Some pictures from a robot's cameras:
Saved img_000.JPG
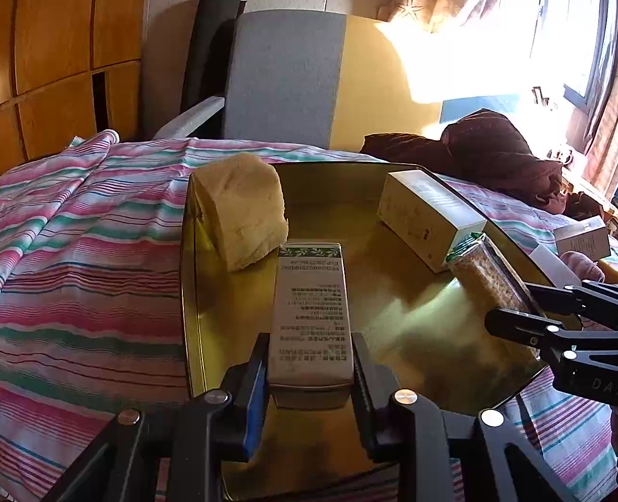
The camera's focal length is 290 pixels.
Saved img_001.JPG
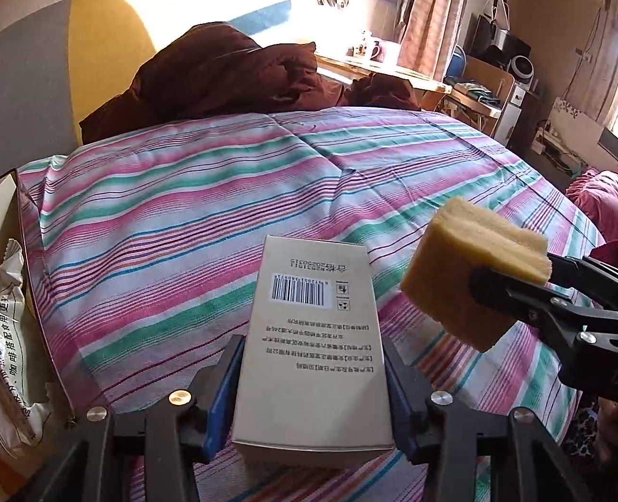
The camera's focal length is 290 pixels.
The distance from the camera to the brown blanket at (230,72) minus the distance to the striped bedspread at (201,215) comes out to 4 inches.
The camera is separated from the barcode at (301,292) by 5 inches.
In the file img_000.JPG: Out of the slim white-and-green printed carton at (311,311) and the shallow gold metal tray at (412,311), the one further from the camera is the shallow gold metal tray.
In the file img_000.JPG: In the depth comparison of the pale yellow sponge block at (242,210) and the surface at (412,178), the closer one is the pale yellow sponge block at (242,210).
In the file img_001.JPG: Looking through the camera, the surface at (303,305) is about 4 inches away.
